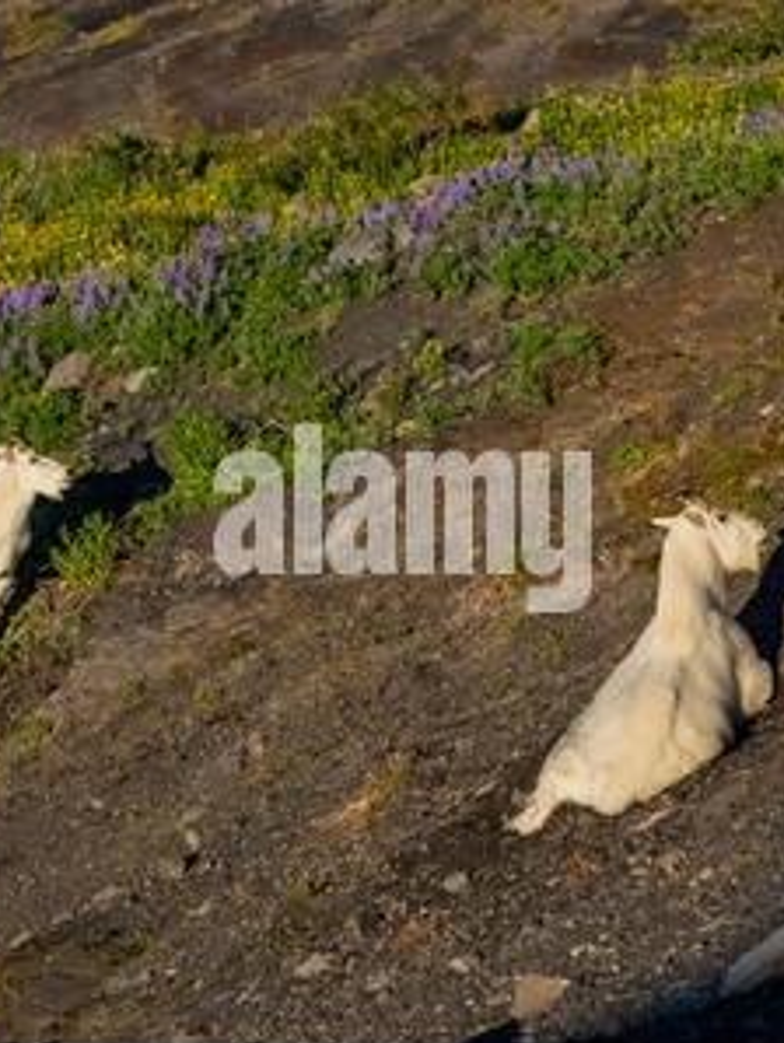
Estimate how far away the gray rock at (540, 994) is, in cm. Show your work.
Opposite edges: (512, 986), (571, 986)
Real span: about 35.1 cm
Apparent span = 571 - 512 = 59 px
Focal length: about 2450 px
Distance from the camera = focal length * real span / apparent span = 2450 * 35.1 / 59 = 1457.5 cm
